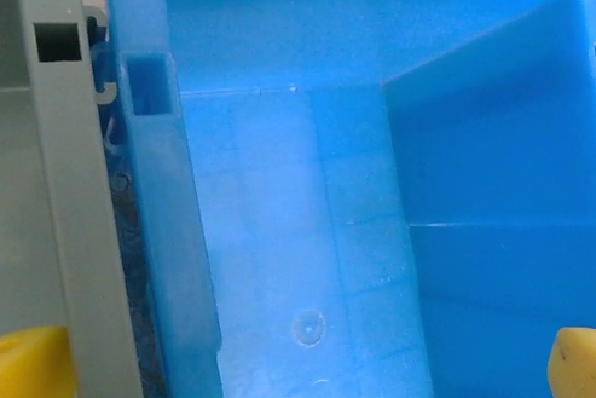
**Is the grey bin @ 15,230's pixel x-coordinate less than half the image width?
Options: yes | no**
yes

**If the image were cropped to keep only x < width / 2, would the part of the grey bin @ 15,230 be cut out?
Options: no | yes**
no

